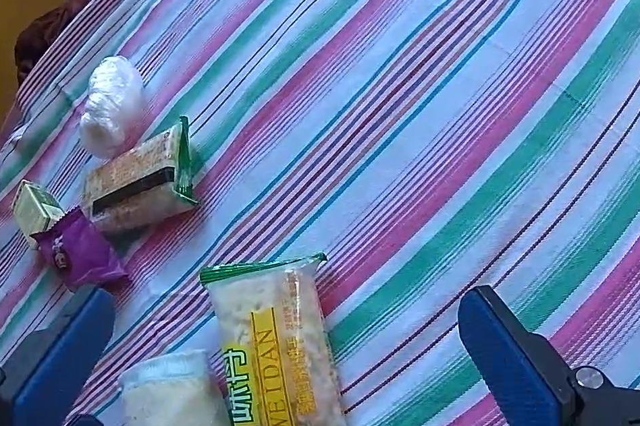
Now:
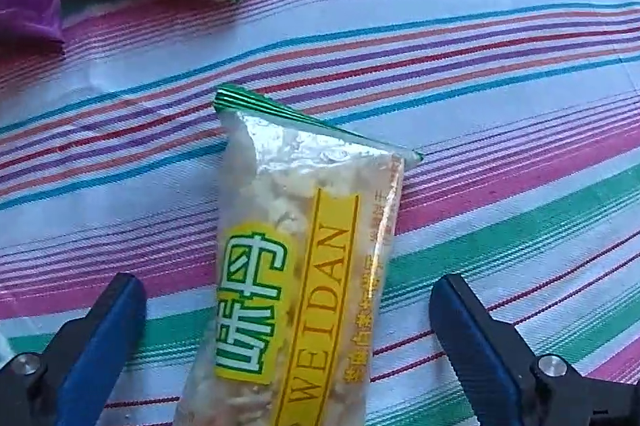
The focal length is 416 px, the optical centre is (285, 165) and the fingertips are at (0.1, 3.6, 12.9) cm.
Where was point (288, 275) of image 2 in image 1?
[249, 365]
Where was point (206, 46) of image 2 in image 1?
[197, 243]
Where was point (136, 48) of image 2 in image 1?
[164, 262]
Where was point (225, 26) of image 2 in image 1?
[202, 224]
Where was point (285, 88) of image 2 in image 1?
[245, 249]
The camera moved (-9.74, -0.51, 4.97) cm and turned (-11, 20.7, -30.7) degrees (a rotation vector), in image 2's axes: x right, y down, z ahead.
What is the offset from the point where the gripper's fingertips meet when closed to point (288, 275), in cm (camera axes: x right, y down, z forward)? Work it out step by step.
Same point in image 1: (249, 365)
Lens distortion: noticeable, but triangulation still works here
With the camera's turn undone = (249, 365) rotated by (11, -20.7, 30.7) degrees = (12, 208)
Parallax in x = 12 - 288 = -276 px
Pixels from centre = 12 - 285 = -273 px
Depth = (focal length · move right - pixels from centre · move ahead) / parallax = (416 · (-9.74) - (-273) · 4.97) / (-276) = (-4051.84 - (-1356.81)) / (-276) = -2695.03 / (-276) = 9.8 cm
Right of the camera = (x - centre x) · depth / focal length = (288 - 285) · 9.8 / 416 = 0.1 cm
Down from the camera = (y - centre y) · depth / focal length = (275 - 165) · 9.8 / 416 = 2.6 cm
From the fingertips = (right, down, depth) - fingertips = (0.1, 2.6, 9.8) - (0.1, 3.6, 12.9) = (0.0, -1.0, -3.1) cm
Between the fingers? maybe
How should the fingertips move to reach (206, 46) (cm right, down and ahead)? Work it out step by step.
Same point in image 1: (197, 243)
Lens distortion: small
With the camera's turn undone = (197, 243) rotated by (11, -20.7, 30.7) degrees = (15, 62)
Parallax in x = 15 - 206 = -191 px
Pixels from centre = 15 - 285 = -270 px
Depth = (focal length · move right - pixels from centre · move ahead) / parallax = (416 · (-9.74) - (-270) · 4.97) / (-191) = (-4051.84 - (-1341.9)) / (-191) = -2709.94 / (-191) = 14.2 cm
Right of the camera ≈ -2.8 cm
Down from the camera ≈ -4.3 cm
From the fingertips = (right, down, depth) - fingertips = (-2.8, -4.3, 14.2) - (0.1, 3.6, 12.9) = (-2.9, -7.9, 1.3) cm
Between the fingers? no
